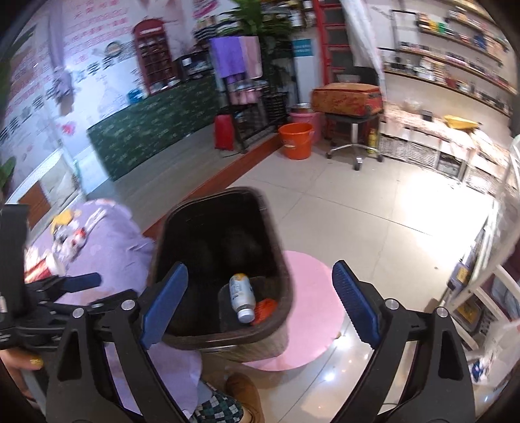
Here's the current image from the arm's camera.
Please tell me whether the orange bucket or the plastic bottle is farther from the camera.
the orange bucket
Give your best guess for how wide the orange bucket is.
roughly 24.9 cm
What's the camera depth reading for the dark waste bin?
roughly 22.1 cm
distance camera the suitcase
roughly 111.3 cm
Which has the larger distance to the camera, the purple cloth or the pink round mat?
the pink round mat
